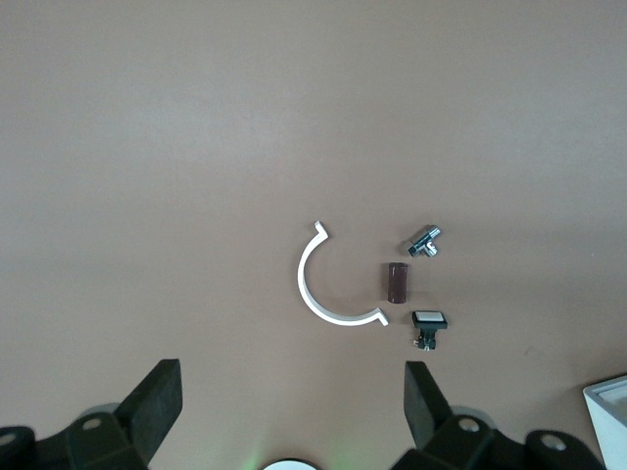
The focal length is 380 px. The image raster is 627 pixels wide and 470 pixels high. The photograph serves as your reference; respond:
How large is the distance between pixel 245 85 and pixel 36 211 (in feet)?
1.365

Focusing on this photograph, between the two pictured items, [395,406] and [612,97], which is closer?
[612,97]

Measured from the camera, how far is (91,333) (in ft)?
2.212

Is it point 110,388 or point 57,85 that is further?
point 110,388

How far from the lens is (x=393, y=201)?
600mm

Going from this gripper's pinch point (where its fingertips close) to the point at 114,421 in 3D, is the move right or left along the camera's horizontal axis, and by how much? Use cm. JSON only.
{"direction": "left", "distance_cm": 4.8}

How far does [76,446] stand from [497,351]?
0.660 m

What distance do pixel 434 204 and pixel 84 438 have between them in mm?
565

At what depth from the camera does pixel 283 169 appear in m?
0.602

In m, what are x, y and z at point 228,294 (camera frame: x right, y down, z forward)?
(-0.149, 0.094, 0.645)

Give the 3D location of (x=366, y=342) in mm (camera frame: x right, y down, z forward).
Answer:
(85, 175, 645)

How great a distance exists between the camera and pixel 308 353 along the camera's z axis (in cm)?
65.5

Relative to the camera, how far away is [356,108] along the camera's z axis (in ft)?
1.899

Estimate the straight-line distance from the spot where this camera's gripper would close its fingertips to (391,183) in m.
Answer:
0.474

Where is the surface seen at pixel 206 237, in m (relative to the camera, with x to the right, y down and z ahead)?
(-0.183, -0.003, 0.629)

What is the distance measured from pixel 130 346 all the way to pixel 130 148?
346mm

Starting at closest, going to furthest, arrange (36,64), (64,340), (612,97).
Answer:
(612,97) < (36,64) < (64,340)

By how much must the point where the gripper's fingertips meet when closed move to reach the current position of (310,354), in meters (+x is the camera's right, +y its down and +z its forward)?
(-0.001, 0.138, 0.491)

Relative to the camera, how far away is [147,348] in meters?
0.673

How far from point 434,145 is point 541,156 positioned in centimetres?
16.3

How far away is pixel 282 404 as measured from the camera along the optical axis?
0.676 metres

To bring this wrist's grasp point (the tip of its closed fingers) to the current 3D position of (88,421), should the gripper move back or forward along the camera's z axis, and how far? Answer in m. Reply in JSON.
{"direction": "back", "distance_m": 0.041}

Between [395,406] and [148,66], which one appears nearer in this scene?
[148,66]

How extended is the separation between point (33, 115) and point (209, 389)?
54.5cm

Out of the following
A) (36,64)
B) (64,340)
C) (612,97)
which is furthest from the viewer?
(64,340)

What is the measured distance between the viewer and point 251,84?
0.581m

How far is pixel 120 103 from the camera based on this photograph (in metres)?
0.598
